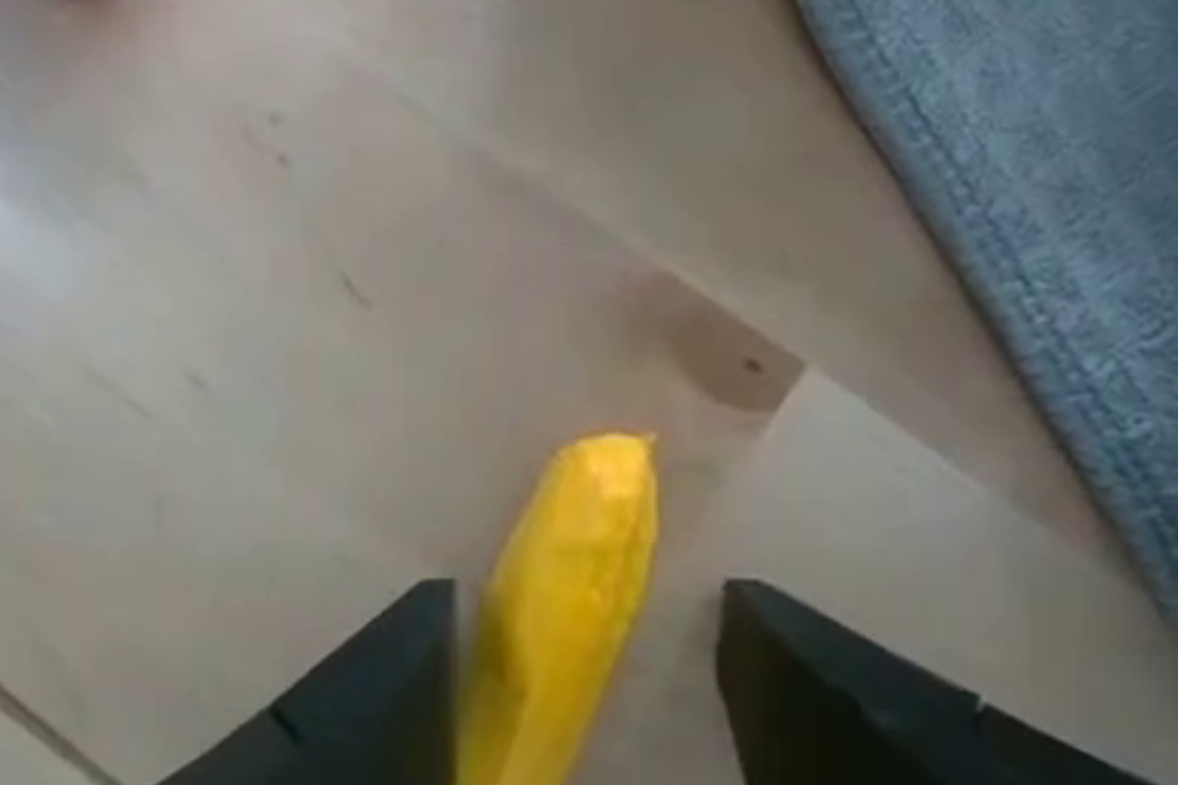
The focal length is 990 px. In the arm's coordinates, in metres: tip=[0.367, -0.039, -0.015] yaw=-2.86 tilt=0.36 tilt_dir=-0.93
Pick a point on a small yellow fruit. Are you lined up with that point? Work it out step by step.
Small yellow fruit: at (570, 577)
Going straight down, the gripper lands at: (625, 601)
Error right in the image: about -0.007 m
Error up in the image: about 0.003 m
Image right, in the arm's axes = (cos(yaw), sin(yaw)) = (cos(-2.86), sin(-2.86)) = (-0.961, -0.278)
Image up, in the arm's axes = (-sin(yaw), cos(yaw)) = (0.278, -0.961)
Move = error right * image right + error up * image up = -0.007 * (-0.961, -0.278) + 0.003 * (0.278, -0.961) = (0.008, -0.001) m
New position = tip + move = (0.367, -0.039) + (0.008, -0.001) = (0.375, -0.040) m
Distance to move = sqrt(0.008^2 + (-0.001)^2) = 0.008 m
Lined up (within 0.02 m)? 0.008 < 0.02, so yes
